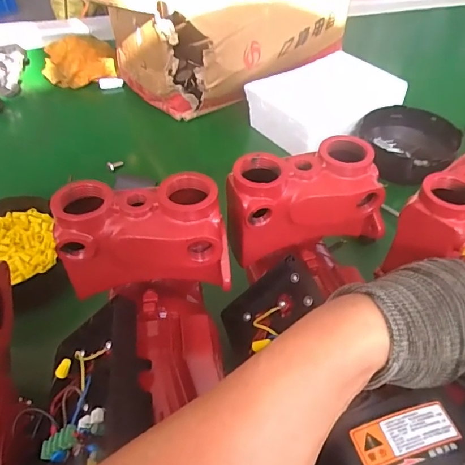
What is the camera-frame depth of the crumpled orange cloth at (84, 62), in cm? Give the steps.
Opposite edges: (42, 71), (116, 71)
True span across the view ≈ 14.8 cm
Apparent span = 116 − 42 = 74 px
Focal length ≈ 420 px
Depth = focal length × true span ÷ apparent span = 420 × 14.8 ÷ 74 = 84.0 cm
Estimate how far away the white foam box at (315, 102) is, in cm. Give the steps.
Opposite edges: (254, 129), (400, 78)
True span across the view ≈ 26.2 cm
Apparent span = √((400 − 254)² + (129 − 78)²) = 155 px
Depth = focal length × true span ÷ apparent span = 420 × 26.2 ÷ 155 = 71.0 cm
